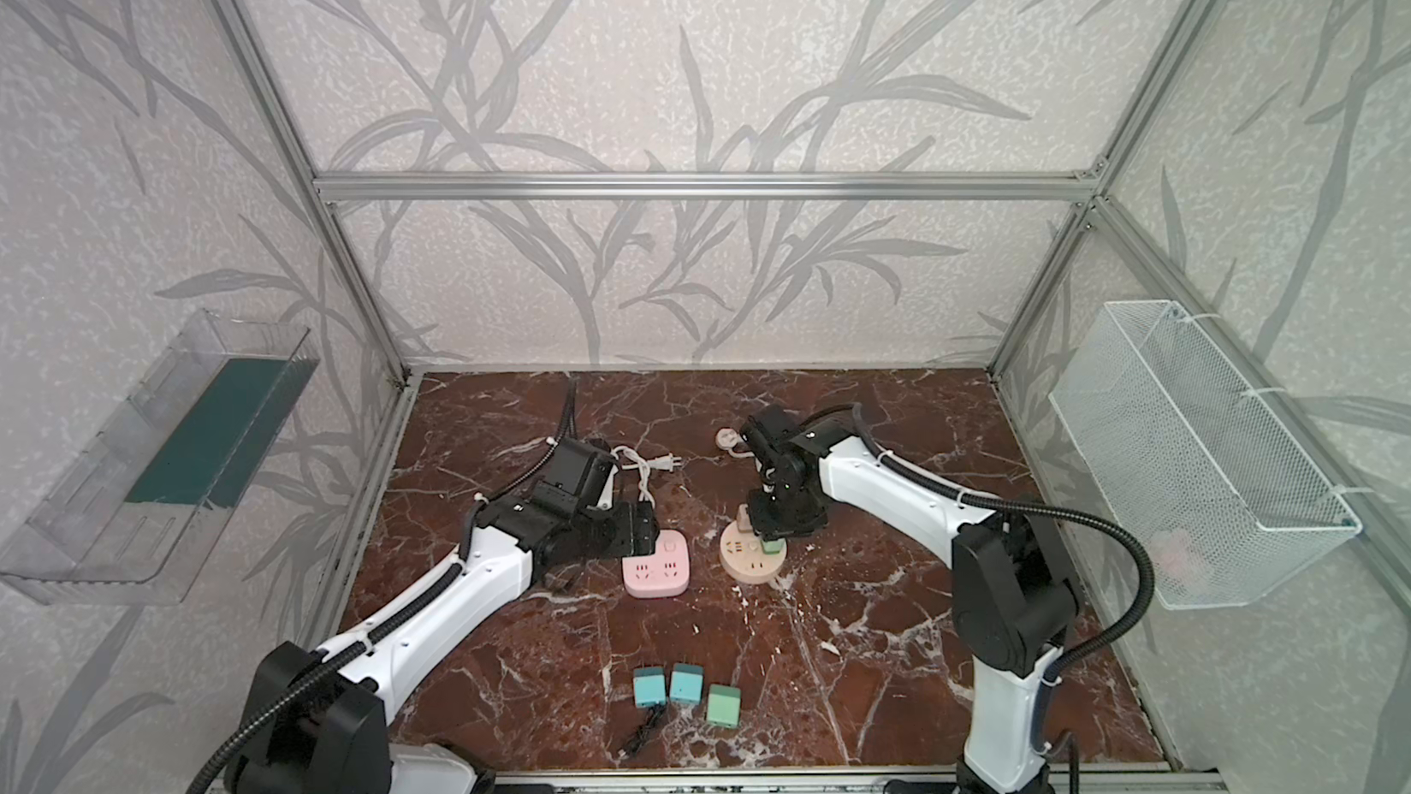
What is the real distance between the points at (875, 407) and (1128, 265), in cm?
43.9
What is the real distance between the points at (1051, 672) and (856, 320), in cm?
78.3
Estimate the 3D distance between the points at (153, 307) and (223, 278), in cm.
12.3
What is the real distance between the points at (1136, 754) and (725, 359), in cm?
87.0
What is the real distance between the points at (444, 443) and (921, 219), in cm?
90.8
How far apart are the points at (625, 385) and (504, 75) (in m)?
0.556
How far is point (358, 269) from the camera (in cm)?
107.3
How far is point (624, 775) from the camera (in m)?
0.799
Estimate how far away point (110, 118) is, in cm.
64.6
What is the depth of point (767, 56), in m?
0.852
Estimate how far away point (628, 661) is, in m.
0.878
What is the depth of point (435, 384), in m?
1.226
